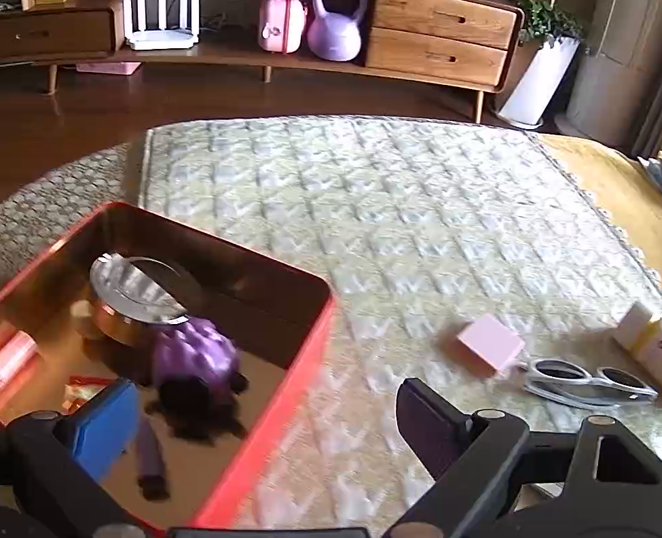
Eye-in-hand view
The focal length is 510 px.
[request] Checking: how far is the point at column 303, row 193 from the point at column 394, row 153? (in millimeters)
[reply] 145 millimeters
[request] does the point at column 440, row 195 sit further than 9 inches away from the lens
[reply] Yes
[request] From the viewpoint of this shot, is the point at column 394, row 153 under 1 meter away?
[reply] Yes
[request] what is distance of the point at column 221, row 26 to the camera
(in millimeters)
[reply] 1714 millimeters
